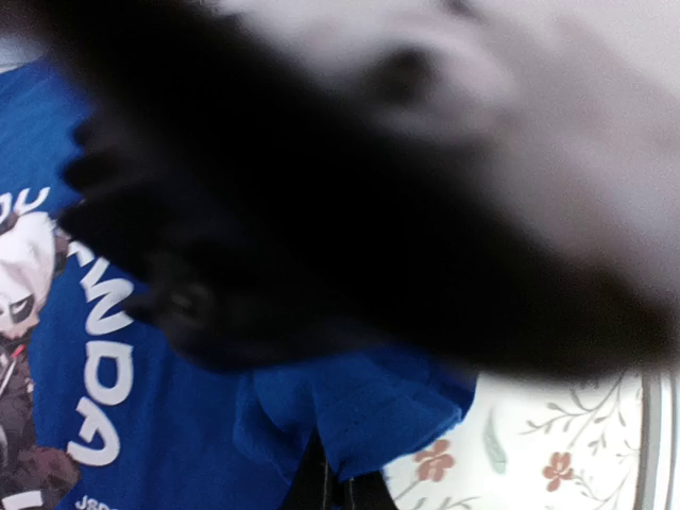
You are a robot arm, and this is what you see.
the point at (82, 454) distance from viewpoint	11.5 centimetres
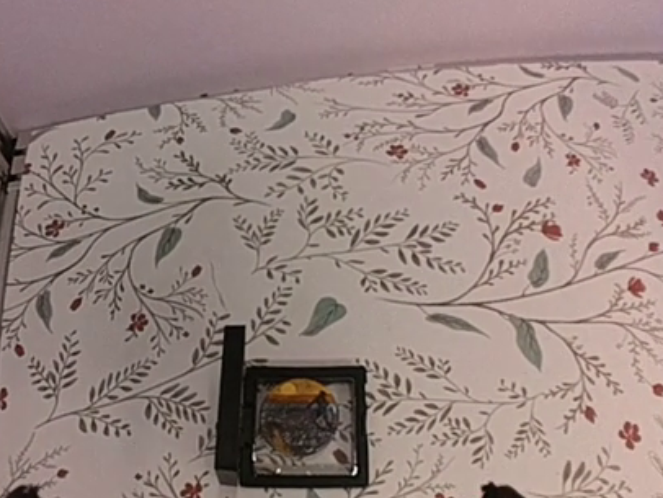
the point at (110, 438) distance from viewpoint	29.6 centimetres
